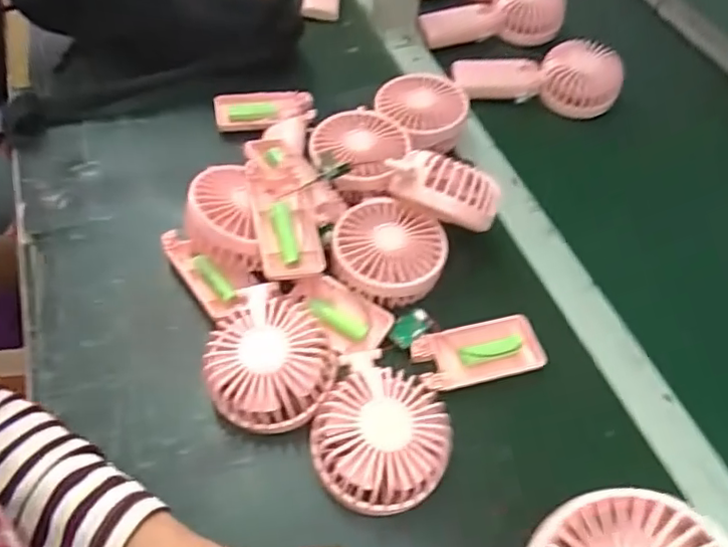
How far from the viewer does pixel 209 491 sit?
0.39 m

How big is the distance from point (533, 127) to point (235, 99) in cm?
51.5

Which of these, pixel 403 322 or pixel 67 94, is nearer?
pixel 403 322

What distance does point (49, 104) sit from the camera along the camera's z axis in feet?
1.79

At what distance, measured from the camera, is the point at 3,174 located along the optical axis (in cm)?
117.7

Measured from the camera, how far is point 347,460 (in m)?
0.36

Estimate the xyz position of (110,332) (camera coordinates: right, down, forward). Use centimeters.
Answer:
(-18.8, 4.4, 43.8)

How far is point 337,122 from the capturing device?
53.3 cm

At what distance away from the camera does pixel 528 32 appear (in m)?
0.70

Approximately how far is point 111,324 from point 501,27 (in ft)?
1.79

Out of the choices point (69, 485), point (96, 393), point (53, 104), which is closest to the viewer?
point (69, 485)

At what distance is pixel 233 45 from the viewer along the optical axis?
59.2cm

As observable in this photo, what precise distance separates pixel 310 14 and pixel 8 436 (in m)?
0.55

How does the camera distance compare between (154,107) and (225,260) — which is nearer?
(225,260)

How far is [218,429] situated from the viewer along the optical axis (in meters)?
0.41

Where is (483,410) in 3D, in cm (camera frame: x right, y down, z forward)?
(8.6, 9.8, 42.3)

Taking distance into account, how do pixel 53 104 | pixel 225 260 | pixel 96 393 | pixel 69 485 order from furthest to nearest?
pixel 53 104, pixel 225 260, pixel 96 393, pixel 69 485

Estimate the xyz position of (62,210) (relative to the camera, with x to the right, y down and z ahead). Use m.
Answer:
(-0.250, -0.052, 0.490)

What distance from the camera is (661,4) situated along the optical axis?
2.611ft

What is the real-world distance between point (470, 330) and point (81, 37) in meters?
0.48

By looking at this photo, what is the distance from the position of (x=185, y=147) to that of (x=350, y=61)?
219 millimetres

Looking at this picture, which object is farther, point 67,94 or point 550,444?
point 67,94
